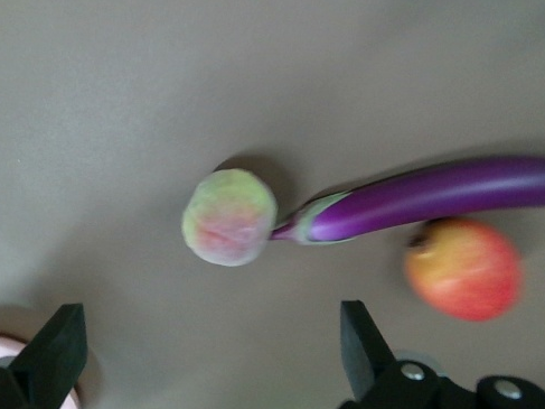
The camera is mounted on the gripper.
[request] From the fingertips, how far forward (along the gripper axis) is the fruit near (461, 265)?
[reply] about 5.7 in
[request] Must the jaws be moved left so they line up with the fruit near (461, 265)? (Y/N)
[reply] N
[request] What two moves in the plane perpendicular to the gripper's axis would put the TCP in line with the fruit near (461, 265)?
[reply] 6.8 in right, 1.6 in down
